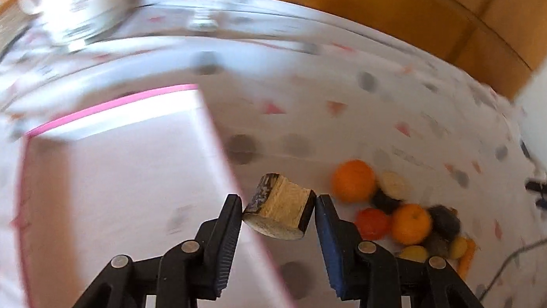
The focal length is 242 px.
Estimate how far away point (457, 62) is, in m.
0.432
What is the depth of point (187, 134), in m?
0.204
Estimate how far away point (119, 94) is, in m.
0.215
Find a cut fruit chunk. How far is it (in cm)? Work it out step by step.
Position in the image: (279, 211)
Endpoints: (253, 195), (308, 223)
Size in the image = √((308 - 253)² + (223 - 195)²) = 62 px
Physical size ≈ 2.9 cm
Depth = focal length · physical size / size in the image = 242 · 2.9 / 62 = 11.3 cm
